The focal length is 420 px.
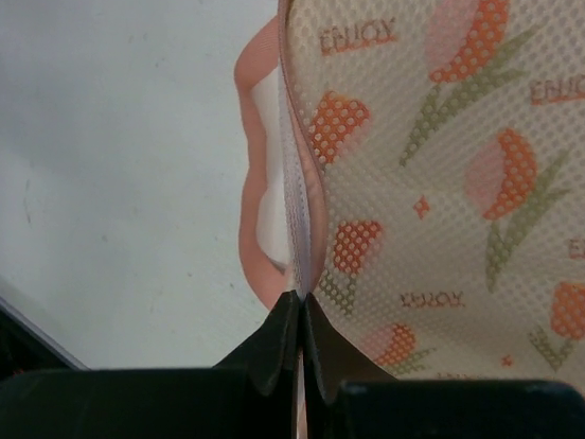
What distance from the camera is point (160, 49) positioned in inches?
10.13

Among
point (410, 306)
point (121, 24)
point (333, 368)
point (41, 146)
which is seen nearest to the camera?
point (333, 368)

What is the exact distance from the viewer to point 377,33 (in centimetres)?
16.5

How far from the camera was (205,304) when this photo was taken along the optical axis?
0.297 metres

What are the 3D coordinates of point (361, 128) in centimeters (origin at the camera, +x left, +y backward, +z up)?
(-2.9, -17.5, 3.8)

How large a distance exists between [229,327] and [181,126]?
5.44 inches

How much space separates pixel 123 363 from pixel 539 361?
1.084 ft

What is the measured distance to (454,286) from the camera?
0.181 m

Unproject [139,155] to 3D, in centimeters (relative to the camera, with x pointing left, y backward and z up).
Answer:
(10.5, -28.9, 4.4)

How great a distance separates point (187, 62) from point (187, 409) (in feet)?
0.818

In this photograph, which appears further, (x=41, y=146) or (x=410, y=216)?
(x=41, y=146)

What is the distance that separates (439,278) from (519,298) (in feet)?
0.112

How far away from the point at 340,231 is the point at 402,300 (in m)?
0.043

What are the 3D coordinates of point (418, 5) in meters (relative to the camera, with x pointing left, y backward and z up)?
(-0.048, -0.159, 0.081)

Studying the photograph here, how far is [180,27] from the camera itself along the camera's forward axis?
0.246m

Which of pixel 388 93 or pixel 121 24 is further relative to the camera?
pixel 121 24

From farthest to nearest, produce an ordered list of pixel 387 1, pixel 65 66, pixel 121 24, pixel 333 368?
pixel 65 66 > pixel 121 24 > pixel 387 1 > pixel 333 368

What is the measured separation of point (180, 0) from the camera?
0.242 metres

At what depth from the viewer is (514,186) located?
0.541ft

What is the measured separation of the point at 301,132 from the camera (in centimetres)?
18.0

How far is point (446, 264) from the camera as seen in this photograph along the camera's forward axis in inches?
7.05

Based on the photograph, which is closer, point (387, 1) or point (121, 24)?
point (387, 1)

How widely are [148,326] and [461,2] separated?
304mm
